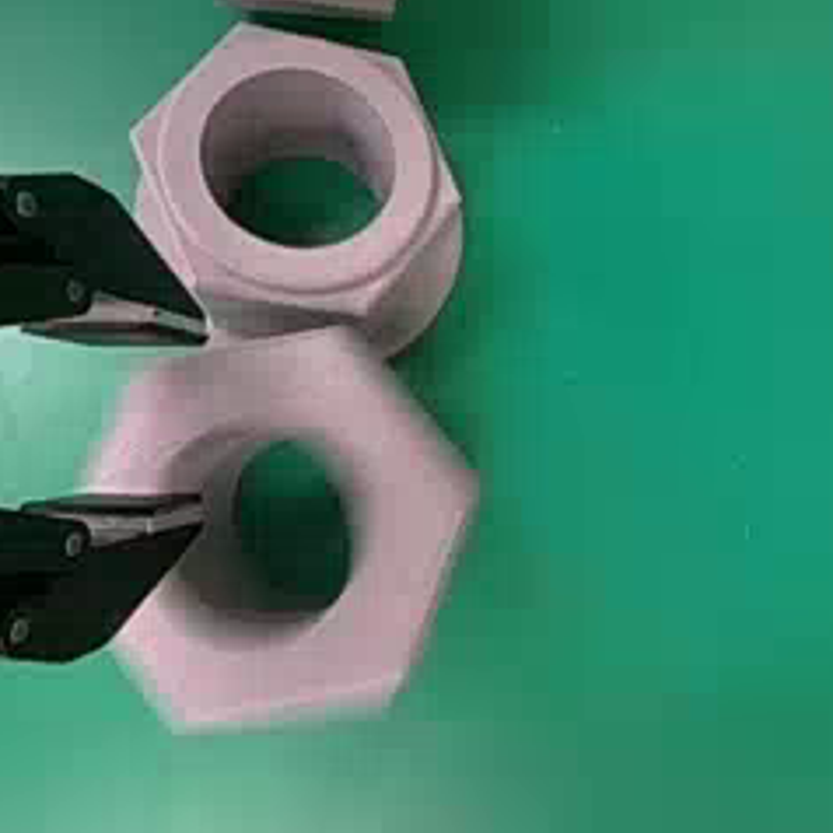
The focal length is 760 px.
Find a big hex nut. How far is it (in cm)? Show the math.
Position in the image: (288, 96)
Edges: (145, 173), (458, 201)
Apparent size = sqrt((458 - 145)^2 + (201 - 173)^2) = 314 px
Actual size: about 8.2 cm
Depth = focal length * actual size / apparent size = 760 * 8.2 / 314 = 19.8 cm
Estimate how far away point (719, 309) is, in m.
0.285
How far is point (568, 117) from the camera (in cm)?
27.9
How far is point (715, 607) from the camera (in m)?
0.278
